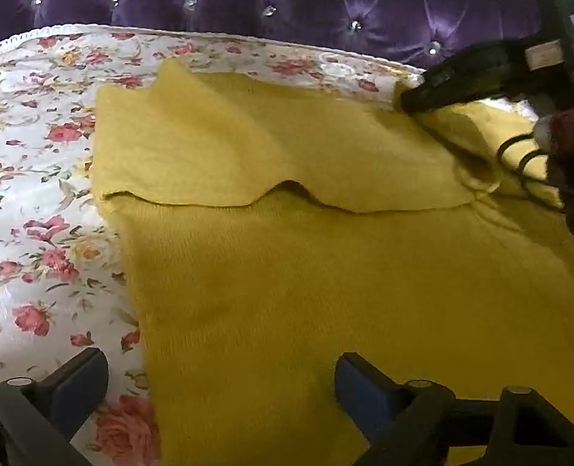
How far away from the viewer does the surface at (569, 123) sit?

7.6 inches

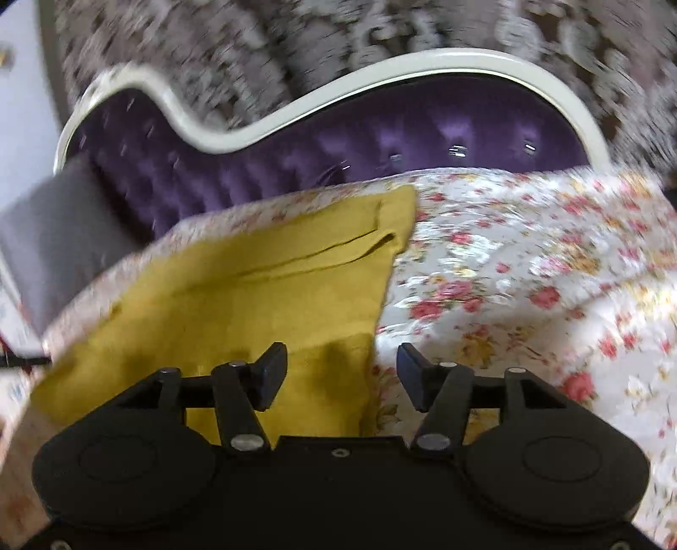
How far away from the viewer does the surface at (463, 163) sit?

15.2 inches

